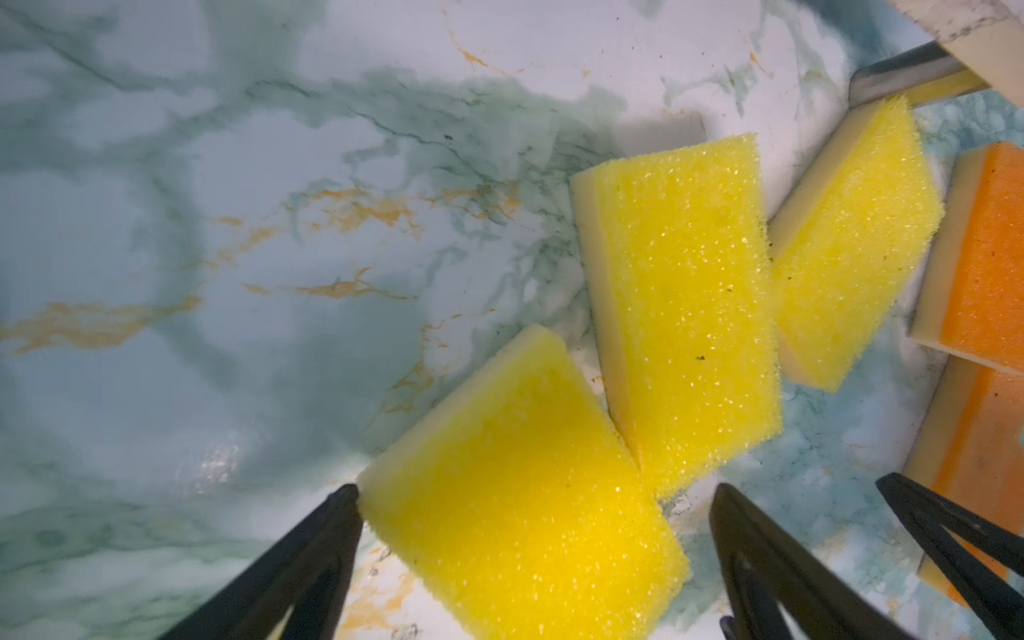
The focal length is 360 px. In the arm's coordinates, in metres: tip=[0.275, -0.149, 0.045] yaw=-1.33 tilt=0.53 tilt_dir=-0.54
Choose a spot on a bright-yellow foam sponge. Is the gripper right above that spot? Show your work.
Bright-yellow foam sponge: at (506, 498)
Going straight down, the gripper lands at: (512, 474)
Gap right in the image ~ -0.002 m
Gap up in the image ~ -0.007 m
Image right, in the arm's axes = (cos(yaw), sin(yaw)) = (cos(-1.33), sin(-1.33)) = (0.238, -0.971)
Image up, in the arm's axes = (-sin(yaw), cos(yaw)) = (0.971, 0.238)
Move = gap right * image right + gap up * image up = -0.002 * (0.238, -0.971) + (-0.007) * (0.971, 0.238) = (-0.007, 0.000) m
New position = tip + move = (0.275, -0.149) + (-0.007, 0.000) = (0.268, -0.149) m
Length of the move = sqrt((-0.007)**2 + 0.000**2) = 0.007 m
Lined up (within 0.02 m)? 0.007 < 0.02, so yes
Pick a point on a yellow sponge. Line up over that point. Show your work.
Yellow sponge: at (855, 223)
Going straight down, the gripper lands at: (512, 474)
Gap right in the image ~ 0.160 m
Gap up in the image ~ 0.075 m
Image right, in the arm's axes = (cos(yaw), sin(yaw)) = (cos(-1.33), sin(-1.33)) = (0.238, -0.971)
Image up, in the arm's axes = (-sin(yaw), cos(yaw)) = (0.971, 0.238)
Move = gap right * image right + gap up * image up = 0.160 * (0.238, -0.971) + 0.075 * (0.971, 0.238) = (0.111, -0.138) m
New position = tip + move = (0.275, -0.149) + (0.111, -0.138) = (0.386, -0.287) m
Length of the move = sqrt(0.111**2 + (-0.138)**2) = 0.177 m
Lined up already (within 0.02 m)? 0.177 >= 0.02, so no
